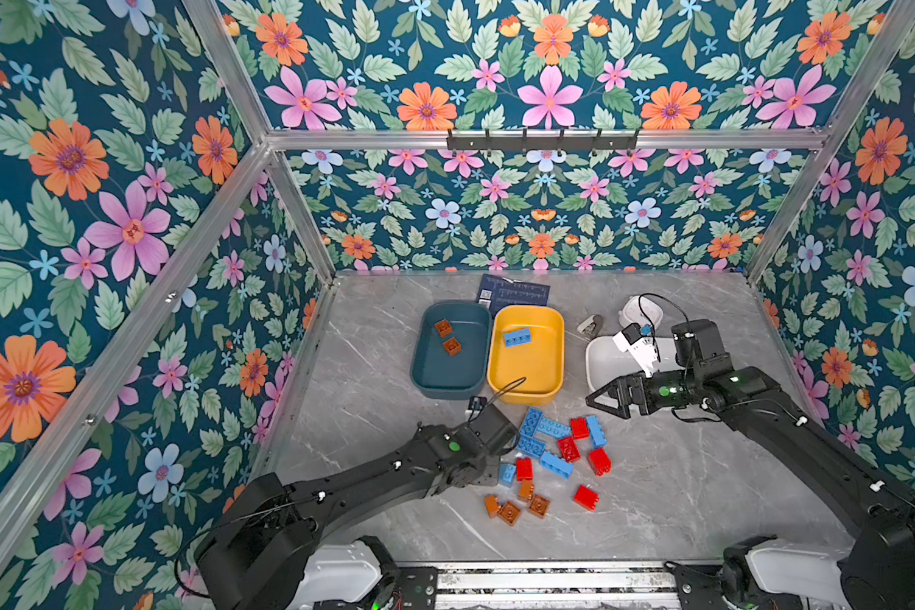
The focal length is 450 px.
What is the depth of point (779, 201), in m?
1.085
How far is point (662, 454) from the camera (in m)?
0.903
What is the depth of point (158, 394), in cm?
70.6
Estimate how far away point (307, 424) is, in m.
0.947
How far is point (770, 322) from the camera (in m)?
1.179
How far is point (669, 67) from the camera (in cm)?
84.6
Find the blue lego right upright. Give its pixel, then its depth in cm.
(597, 433), 90.3 cm
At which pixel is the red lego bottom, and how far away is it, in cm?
(584, 495), 84.7 cm
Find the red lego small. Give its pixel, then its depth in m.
(525, 464), 0.869 m
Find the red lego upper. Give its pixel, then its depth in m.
(579, 429), 0.927 m
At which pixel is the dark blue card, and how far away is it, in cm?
(496, 291), 116.6 cm
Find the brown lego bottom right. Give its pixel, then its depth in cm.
(538, 506), 83.8 cm
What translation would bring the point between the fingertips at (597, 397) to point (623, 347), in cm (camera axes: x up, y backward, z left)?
9.0, 4.0, -3.5
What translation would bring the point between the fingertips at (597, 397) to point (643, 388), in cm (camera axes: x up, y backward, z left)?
3.0, 9.3, -5.4
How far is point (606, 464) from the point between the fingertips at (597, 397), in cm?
17.9
